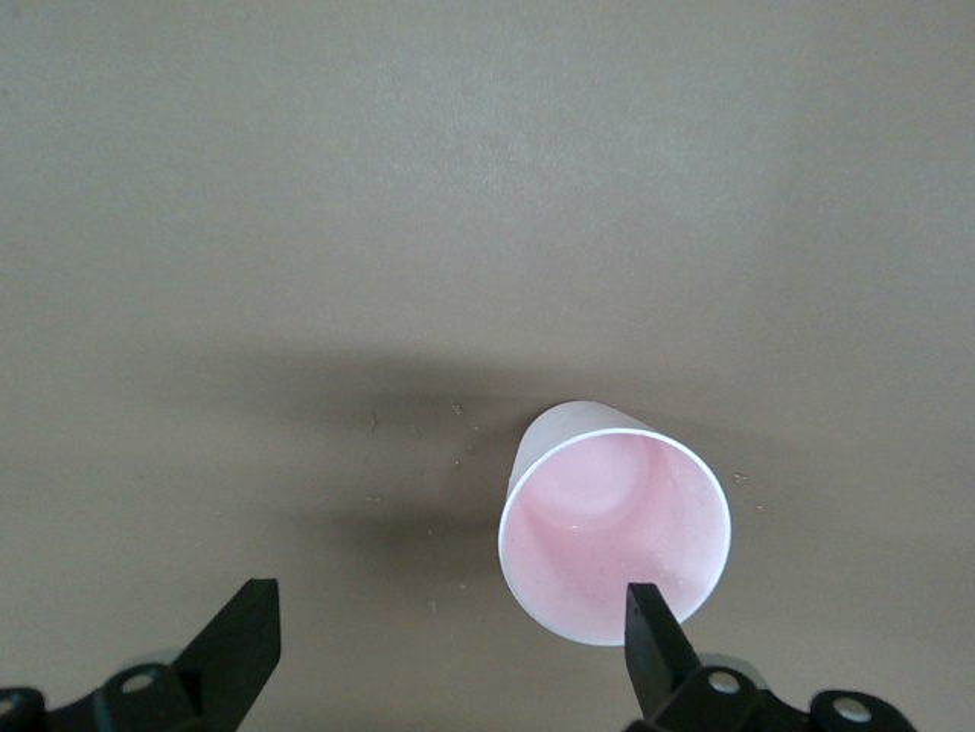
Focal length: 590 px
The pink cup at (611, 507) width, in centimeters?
8cm
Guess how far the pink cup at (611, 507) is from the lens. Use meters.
0.27m
